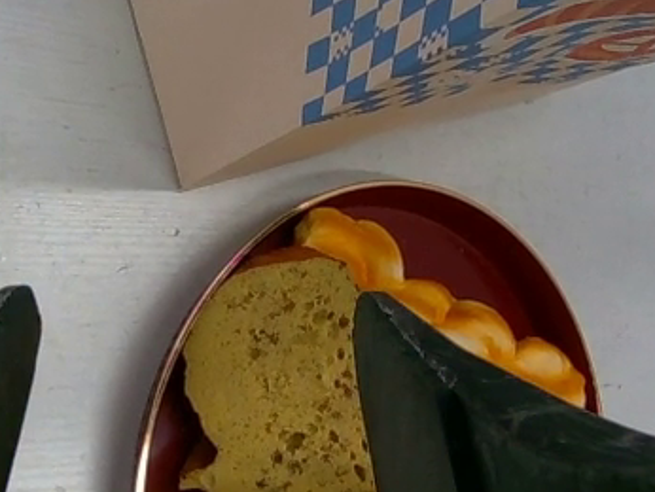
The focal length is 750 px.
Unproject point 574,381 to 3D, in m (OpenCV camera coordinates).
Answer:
(0.144, 0.080, 0.466)

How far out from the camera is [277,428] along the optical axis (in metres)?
0.315

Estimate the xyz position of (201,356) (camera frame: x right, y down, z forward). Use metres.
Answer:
(-0.054, 0.048, 0.317)

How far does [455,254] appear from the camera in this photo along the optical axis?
17.45 inches

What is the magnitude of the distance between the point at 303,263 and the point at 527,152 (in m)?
0.229

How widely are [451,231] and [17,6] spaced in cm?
26.4

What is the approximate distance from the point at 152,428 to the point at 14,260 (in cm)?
9.0

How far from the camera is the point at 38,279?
0.976 ft

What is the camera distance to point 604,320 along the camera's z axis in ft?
1.743

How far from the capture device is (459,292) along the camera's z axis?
1.451 ft

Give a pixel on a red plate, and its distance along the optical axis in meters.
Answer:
(154,481), 0.312 meters

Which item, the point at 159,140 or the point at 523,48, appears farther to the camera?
the point at 159,140

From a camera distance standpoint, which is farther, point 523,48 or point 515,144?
point 515,144

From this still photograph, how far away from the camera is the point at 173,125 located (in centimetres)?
32.1

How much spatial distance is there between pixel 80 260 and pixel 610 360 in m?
0.375

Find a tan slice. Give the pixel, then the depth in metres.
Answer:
(279, 386), 0.317 metres

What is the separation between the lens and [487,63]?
0.243 meters

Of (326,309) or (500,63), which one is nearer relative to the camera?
(500,63)

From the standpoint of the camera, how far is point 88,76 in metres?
0.315
